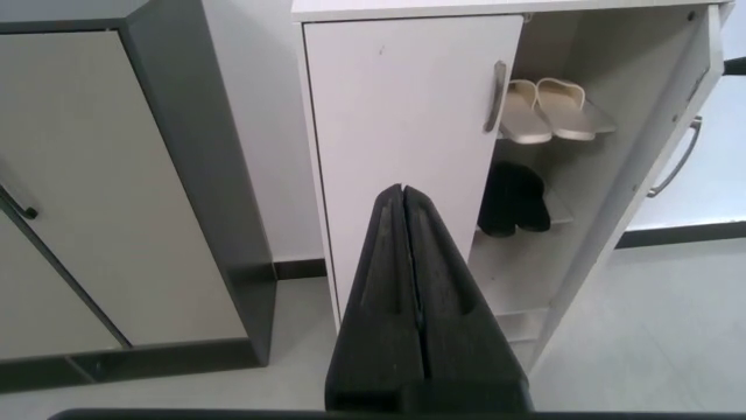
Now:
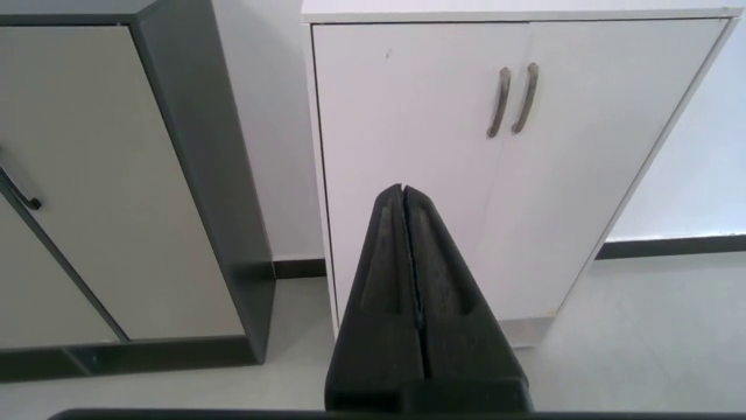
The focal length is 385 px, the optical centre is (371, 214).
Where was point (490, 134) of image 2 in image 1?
[486, 129]
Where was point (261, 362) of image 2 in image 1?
[265, 364]
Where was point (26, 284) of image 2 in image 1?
[25, 293]
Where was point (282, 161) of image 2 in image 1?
[279, 162]
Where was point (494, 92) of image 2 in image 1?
[489, 87]
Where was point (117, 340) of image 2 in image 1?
[119, 346]
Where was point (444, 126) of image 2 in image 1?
[440, 122]
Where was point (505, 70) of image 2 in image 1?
[499, 64]
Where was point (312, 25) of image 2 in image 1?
[304, 23]
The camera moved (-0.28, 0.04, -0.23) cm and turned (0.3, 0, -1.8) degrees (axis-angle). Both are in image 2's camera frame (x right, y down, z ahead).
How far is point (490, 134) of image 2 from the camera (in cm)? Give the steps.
Same point in image 1: (486, 129)
Lens distortion: small
Corrected for the turn = (486, 129) rotated by (-0.3, 0, 1.8) degrees = (488, 135)
Parallax in x = 488 - 490 = -2 px, too small to triangulate
Estimated depth ~ 54.6 cm
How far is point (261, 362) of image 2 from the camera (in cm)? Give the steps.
Same point in image 1: (265, 364)
Lens distortion: small
Corrected for the turn = (265, 364) rotated by (-0.3, 0, 1.8) degrees = (260, 363)
Parallax in x = 260 - 261 = -1 px, too small to triangulate
Estimated depth ~ 93.0 cm
